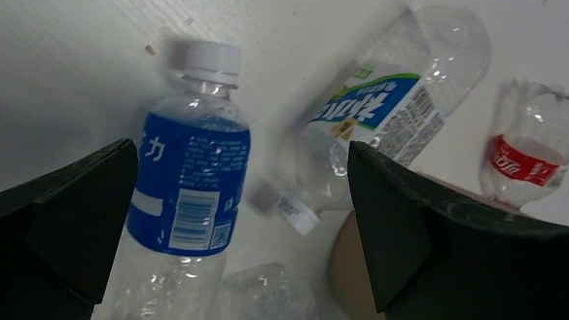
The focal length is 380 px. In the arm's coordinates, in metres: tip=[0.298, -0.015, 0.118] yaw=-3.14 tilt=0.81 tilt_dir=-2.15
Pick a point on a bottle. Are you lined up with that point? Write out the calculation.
Bottle: at (194, 152)
Where the gripper would land if lowered vertically: (189, 116)
Error right in the picture ≈ -0.002 m
Error up in the picture ≈ -0.016 m
Picture right, in the arm's axes = (cos(yaw), sin(yaw)) = (cos(-3.14), sin(-3.14)) = (-1.000, -0.002)
Picture up, in the arm's axes = (-sin(yaw), cos(yaw)) = (0.002, -1.000)
Move = error right * picture right + error up * picture up = -0.002 * (-1.000, -0.002) + (-0.016) * (0.002, -1.000) = (0.002, 0.016) m
Target = tip + move = (0.298, -0.015) + (0.002, 0.016) = (0.300, 0.001) m
Length of the move = sqrt(0.002^2 + 0.016^2) = 0.016 m
Lined up (within 0.02 m)? 0.016 < 0.02, so yes
